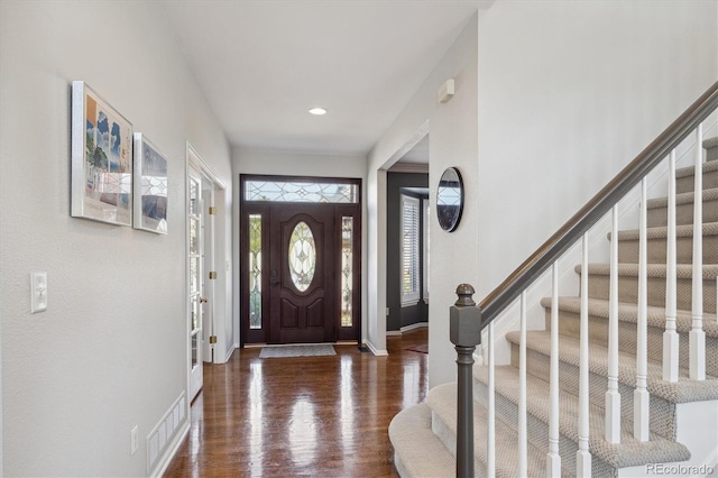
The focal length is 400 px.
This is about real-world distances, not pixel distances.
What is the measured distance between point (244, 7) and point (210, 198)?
2.68 metres

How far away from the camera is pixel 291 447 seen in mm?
2625

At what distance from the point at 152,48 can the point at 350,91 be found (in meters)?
1.73

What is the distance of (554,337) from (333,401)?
2.52 m

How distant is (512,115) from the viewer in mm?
2424

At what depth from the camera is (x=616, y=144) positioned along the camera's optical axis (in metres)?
2.56

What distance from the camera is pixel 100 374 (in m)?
1.56

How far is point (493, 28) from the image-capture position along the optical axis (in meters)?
2.38

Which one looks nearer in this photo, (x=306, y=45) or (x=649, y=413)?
(x=649, y=413)

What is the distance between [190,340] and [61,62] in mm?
2274

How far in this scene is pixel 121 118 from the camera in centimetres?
170

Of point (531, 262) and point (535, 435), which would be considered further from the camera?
point (535, 435)

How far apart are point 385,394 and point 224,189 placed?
9.79ft

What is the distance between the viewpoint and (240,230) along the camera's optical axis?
18.2ft

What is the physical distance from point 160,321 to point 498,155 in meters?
2.23

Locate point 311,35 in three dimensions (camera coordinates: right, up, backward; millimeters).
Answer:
(-311, 1329, -2600)

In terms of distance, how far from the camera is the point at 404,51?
9.18 feet

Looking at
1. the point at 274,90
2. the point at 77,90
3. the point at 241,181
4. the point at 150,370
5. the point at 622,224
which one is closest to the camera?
the point at 77,90

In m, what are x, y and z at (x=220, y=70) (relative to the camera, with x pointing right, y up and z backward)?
(-1.07, 1.30, -3.07)

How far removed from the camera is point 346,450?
257cm

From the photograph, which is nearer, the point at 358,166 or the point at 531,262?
the point at 531,262

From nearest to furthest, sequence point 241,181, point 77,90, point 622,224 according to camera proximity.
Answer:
point 77,90
point 622,224
point 241,181

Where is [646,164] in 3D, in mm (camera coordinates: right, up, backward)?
(1045, 271, -1446)
